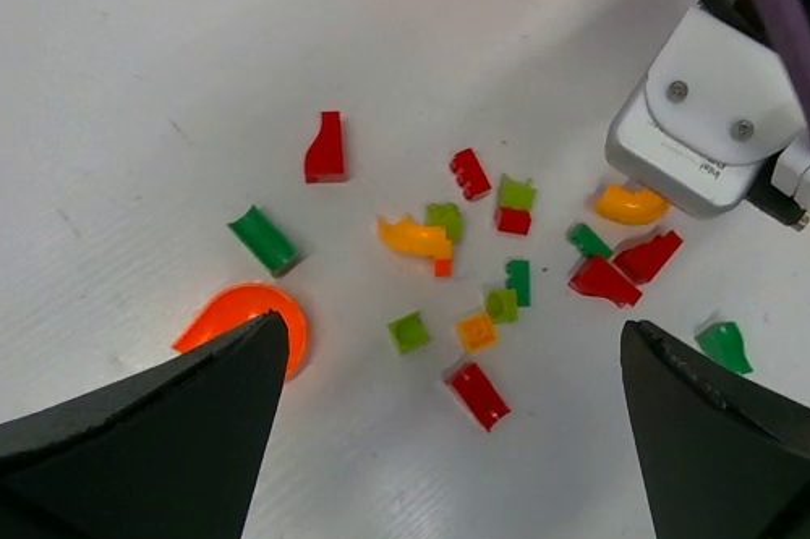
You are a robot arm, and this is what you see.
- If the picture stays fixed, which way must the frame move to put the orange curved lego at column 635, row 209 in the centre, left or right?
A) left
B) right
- B
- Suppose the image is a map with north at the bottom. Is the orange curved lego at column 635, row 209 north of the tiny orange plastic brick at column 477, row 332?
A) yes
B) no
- B
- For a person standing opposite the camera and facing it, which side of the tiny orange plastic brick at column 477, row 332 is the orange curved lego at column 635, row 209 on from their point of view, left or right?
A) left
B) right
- A
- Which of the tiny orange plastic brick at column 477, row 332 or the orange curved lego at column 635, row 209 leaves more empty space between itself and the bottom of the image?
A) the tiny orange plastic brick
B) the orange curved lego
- B
